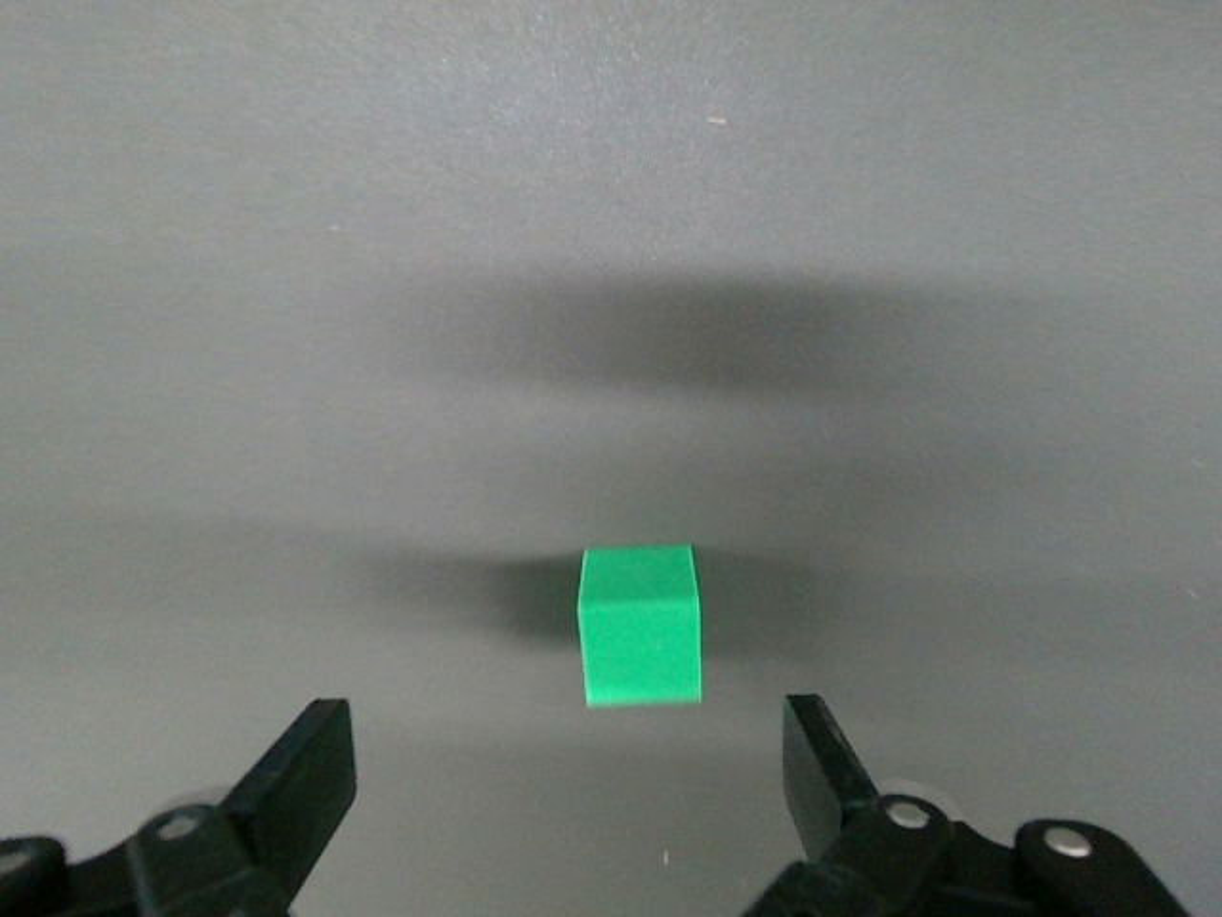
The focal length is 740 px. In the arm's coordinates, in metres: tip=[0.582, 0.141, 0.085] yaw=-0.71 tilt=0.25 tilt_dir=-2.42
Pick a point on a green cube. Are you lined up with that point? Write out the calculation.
Green cube: pixel (638, 600)
Going straight down, the gripper lands at: (587, 623)
Error right in the picture ≈ 0.015 m
Error up in the picture ≈ 0.005 m
Picture right, in the arm's axes = (cos(yaw), sin(yaw)) = (cos(-0.71), sin(-0.71)) = (0.758, -0.652)
Picture up, in the arm's axes = (-sin(yaw), cos(yaw)) = (0.652, 0.758)
Move = error right · picture right + error up · picture up = 0.015 · (0.758, -0.652) + 0.005 · (0.652, 0.758) = (0.015, -0.006) m
New position = tip + move = (0.582, 0.141) + (0.015, -0.006) = (0.597, 0.135) m
Distance to move = √(0.015² + (-0.006)²) = 0.016 m
Lined up (within 0.02 m)? 0.016 < 0.02, so yes
